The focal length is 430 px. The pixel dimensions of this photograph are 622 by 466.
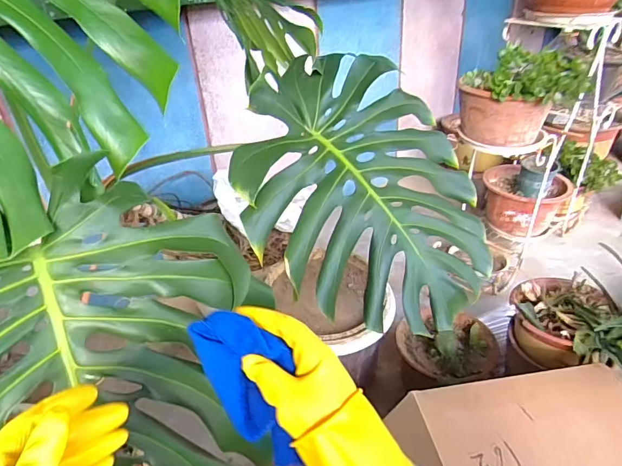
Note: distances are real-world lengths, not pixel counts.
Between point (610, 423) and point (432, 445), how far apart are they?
0.911 ft

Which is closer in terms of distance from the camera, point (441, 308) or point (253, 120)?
point (441, 308)

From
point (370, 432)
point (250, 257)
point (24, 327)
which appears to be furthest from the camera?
point (250, 257)

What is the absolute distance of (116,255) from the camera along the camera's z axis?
47.5cm

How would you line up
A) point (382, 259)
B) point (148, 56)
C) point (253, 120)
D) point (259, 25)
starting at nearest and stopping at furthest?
point (148, 56)
point (382, 259)
point (259, 25)
point (253, 120)

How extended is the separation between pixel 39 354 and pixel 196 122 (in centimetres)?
100.9

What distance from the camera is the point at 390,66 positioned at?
71.0 cm

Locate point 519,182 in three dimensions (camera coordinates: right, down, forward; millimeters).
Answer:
(734, -178, 1527)

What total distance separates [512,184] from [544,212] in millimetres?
146

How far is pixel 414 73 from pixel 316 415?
78.50 inches

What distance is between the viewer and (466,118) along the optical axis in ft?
3.925

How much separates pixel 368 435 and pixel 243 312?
149 mm

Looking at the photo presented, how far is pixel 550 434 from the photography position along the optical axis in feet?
2.153

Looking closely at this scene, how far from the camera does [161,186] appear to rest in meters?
1.319

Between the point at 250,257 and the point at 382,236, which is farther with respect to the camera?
the point at 250,257

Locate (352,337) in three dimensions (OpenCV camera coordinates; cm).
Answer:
(8.2, 20.7, 85.6)

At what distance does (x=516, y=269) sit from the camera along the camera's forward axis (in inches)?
57.13

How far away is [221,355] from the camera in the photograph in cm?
37.6

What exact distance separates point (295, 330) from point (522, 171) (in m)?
1.397

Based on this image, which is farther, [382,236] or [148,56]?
[382,236]

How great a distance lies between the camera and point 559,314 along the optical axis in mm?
886

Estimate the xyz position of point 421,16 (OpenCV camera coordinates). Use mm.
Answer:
(489, -955, 1915)

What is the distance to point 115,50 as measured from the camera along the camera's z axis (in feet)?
1.696
